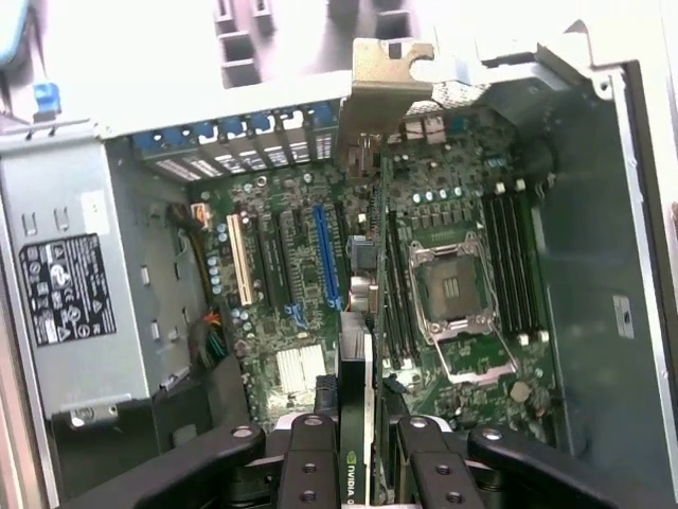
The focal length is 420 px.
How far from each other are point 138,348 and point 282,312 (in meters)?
0.163

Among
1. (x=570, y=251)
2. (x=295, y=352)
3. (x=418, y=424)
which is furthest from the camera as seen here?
(x=295, y=352)

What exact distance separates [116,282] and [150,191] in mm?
89

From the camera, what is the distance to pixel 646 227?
0.865ft

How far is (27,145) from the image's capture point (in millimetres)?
253

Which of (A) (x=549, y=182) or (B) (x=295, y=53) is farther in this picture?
(B) (x=295, y=53)

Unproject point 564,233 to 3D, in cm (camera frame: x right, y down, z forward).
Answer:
(20.0, -2.3, 36.6)

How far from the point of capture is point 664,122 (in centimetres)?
26.1

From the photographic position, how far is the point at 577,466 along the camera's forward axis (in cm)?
8.5

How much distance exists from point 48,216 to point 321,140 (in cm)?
19.4

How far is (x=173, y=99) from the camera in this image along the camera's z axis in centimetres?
25.2

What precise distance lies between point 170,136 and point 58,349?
0.154 metres

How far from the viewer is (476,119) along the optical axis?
1.319 ft

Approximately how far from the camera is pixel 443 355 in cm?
41.0

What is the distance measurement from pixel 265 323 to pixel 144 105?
0.224 m

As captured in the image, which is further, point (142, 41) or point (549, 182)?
point (142, 41)

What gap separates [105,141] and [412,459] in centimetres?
26.3

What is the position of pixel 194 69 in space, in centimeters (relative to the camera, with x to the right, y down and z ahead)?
(-14.6, -19.3, 42.0)

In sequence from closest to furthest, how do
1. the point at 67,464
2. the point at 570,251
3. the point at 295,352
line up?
the point at 67,464, the point at 570,251, the point at 295,352

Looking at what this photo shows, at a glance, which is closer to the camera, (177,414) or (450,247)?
(177,414)

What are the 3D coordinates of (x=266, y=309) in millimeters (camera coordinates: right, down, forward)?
(-70, 48, 406)

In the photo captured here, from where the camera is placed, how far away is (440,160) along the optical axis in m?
0.409

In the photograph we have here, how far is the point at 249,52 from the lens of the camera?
0.400 metres
